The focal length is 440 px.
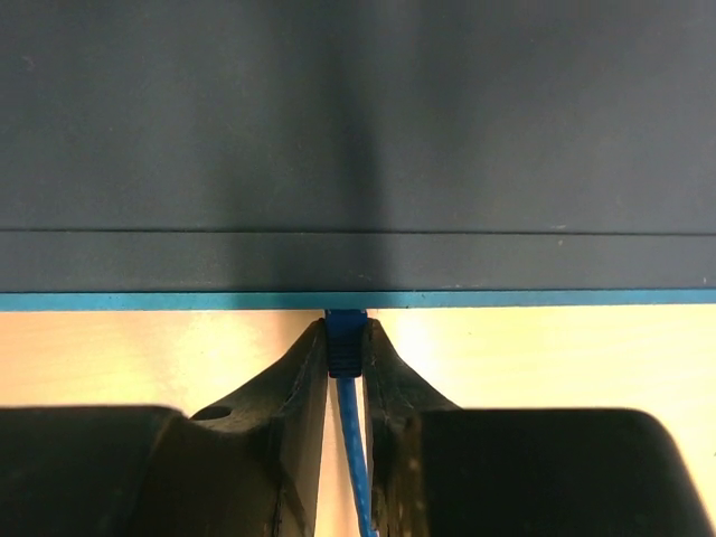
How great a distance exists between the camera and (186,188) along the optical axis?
0.381 feet

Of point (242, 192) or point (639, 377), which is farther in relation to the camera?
point (639, 377)

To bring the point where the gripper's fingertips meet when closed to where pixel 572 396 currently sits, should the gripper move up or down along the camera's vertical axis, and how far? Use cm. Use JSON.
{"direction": "down", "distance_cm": 3.1}

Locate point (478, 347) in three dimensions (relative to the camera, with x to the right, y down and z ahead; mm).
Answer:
(45, 29, 168)

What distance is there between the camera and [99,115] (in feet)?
0.357

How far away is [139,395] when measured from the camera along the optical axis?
160 mm

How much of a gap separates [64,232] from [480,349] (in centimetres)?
14.1

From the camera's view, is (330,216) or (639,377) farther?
(639,377)

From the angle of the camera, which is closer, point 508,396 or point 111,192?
point 111,192

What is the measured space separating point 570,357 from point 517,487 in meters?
0.161

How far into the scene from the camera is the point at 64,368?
0.155 metres

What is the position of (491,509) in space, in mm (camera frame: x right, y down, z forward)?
(9, 16, 29)

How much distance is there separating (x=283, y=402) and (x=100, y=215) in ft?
0.257

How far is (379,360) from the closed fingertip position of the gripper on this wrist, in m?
0.048

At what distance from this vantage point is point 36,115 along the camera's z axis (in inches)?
4.27

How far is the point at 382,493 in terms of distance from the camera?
0.062m

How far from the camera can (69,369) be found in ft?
0.509

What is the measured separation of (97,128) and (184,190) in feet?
0.082

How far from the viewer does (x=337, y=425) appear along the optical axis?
0.545 ft

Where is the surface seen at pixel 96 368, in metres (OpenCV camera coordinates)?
(-0.094, 0.034, 0.156)

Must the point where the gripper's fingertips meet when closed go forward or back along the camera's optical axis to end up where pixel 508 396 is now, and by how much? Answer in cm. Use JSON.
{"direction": "forward", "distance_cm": 2.5}

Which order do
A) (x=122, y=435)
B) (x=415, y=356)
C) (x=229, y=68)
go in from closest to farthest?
(x=122, y=435)
(x=229, y=68)
(x=415, y=356)

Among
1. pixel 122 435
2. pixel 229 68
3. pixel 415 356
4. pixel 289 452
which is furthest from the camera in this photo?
pixel 415 356

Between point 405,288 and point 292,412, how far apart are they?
6.7 centimetres

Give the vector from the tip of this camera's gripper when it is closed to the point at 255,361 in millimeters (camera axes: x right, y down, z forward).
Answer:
(-33, 14, 12)

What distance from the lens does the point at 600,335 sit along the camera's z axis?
0.172 m

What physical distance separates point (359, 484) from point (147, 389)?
0.084 metres
